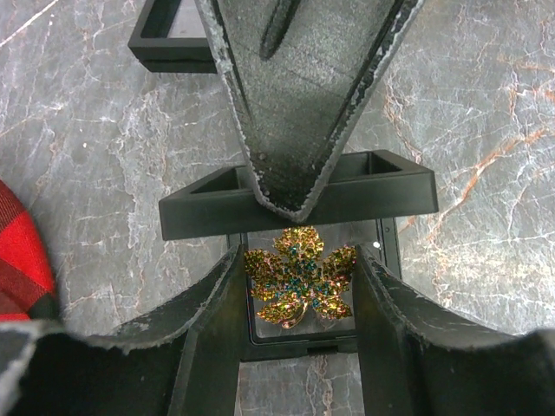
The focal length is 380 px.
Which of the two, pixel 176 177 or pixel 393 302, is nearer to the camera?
pixel 393 302

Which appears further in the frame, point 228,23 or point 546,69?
point 546,69

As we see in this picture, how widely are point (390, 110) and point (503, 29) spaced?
7.3 centimetres

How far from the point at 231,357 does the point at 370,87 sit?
0.072 meters

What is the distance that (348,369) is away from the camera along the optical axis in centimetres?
15.5

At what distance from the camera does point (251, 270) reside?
0.142 meters

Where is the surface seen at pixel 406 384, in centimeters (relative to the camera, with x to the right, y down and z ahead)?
(2.1, 2.9, 5.9)

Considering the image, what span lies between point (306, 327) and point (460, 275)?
0.230 feet

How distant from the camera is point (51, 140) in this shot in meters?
0.243

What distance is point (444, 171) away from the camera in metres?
0.170

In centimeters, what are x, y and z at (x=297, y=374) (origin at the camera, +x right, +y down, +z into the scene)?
(0.9, 7.2, 16.0)

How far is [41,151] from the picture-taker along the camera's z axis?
0.795ft

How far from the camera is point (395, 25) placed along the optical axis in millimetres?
71

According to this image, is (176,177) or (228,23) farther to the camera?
(176,177)

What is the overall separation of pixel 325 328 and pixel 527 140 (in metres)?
0.126

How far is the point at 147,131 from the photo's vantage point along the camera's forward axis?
225 mm

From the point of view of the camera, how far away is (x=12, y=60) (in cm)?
27.8

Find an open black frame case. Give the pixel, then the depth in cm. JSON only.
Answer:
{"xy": [384, 186], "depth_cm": 8.7}
